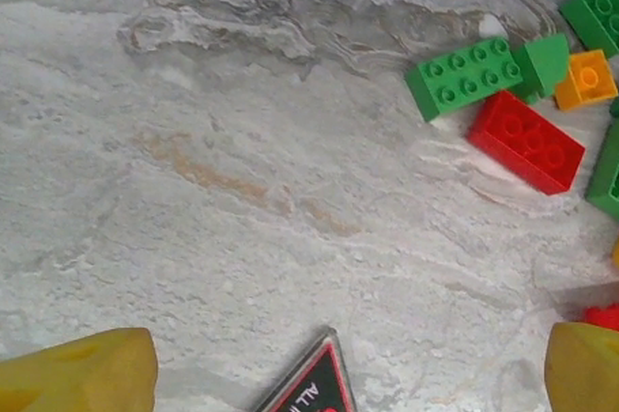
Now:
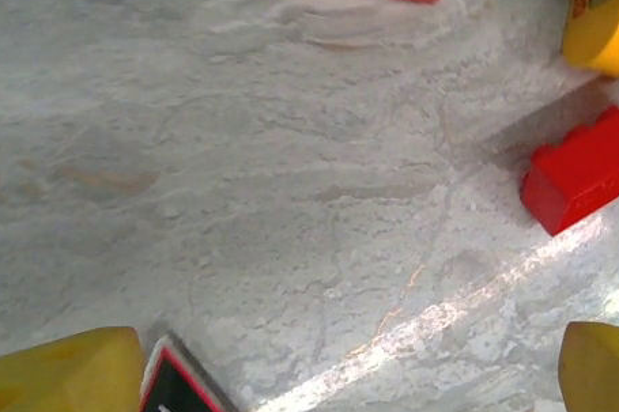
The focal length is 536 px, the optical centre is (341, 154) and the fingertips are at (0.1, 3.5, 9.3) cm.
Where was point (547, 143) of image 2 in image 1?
[595, 307]
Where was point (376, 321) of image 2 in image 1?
[456, 384]
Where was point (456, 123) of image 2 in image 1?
[540, 273]
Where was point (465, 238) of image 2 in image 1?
[526, 351]
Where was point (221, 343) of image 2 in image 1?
[358, 357]
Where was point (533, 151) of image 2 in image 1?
[583, 309]
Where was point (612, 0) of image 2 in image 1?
out of view
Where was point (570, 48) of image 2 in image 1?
out of view
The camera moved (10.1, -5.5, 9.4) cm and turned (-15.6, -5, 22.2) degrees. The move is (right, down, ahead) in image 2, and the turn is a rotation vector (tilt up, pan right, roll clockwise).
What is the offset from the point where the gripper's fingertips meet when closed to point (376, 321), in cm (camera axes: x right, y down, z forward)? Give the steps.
In image 1: (456, 384)
Lens distortion: small
Without the rotation = (456, 384) rotated by (15.6, 5, -22.2) degrees = (545, 167)
Disparity in x = 545 - 376 = 169 px
Pixels from centre = 545 - 341 = 204 px
Depth = (focal length · move right - pixels from centre · move ahead) / disparity = (536 · 10.1 - 204 · 9.4) / 169 = (5413.6 - 1917.6) / 169 = 3496 / 169 = 20.7 cm
Right of the camera = (x - centre x) · depth / focal length = (376 - 341) · 20.7 / 536 = 1.4 cm
Down from the camera = (y - centre y) · depth / focal length = (321 - 154) · 20.7 / 536 = 6.4 cm
From the fingertips = (right, down, depth) - fingertips = (1.4, 6.4, 20.7) - (0.1, 3.5, 9.3) = (1.3, 2.9, 11.4) cm
Between the fingers? no
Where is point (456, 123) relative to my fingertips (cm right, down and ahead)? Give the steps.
In image 1: (540, 273)
Lens distortion: small
Without the rotation = (540, 273) rotated by (15.6, 5, -22.2) degrees = (597, 35)
Disparity in x = 597 - 456 = 141 px
Pixels from centre = 597 - 341 = 256 px
Depth = (focal length · move right - pixels from centre · move ahead) / disparity = (536 · 10.1 - 256 · 9.4) / 141 = (5413.6 - 2406.4) / 141 = 3007.2 / 141 = 21.3 cm
Right of the camera = (x - centre x) · depth / focal length = (456 - 341) · 21.3 / 536 = 4.6 cm
Down from the camera = (y - centre y) · depth / focal length = (123 - 154) · 21.3 / 536 = -1.2 cm
From the fingertips = (right, down, depth) - fingertips = (4.6, -1.2, 21.3) - (0.1, 3.5, 9.3) = (4.5, -4.7, 12.0) cm
Between the fingers? no
